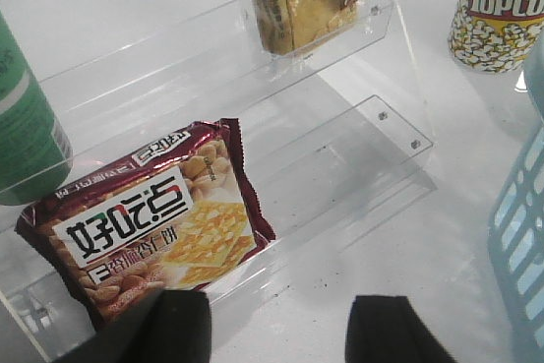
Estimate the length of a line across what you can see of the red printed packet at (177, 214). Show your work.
Physical span ≈ 13.3 cm
Edges: (60, 273), (247, 180)
Span in the image = √((247 − 60)² + (273 − 180)²) = 209 px
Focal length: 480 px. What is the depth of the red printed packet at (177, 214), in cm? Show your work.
Depth = focal length × physical span ÷ span in the image = 480 × 13.3 ÷ 209 = 30.5 cm
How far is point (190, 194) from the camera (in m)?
0.31
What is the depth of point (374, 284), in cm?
39.2
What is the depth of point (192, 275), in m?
0.35
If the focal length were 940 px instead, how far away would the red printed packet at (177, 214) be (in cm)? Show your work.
Depth = focal length × physical span ÷ span in the image = 940 × 13.3 ÷ 209 = 59.8 cm
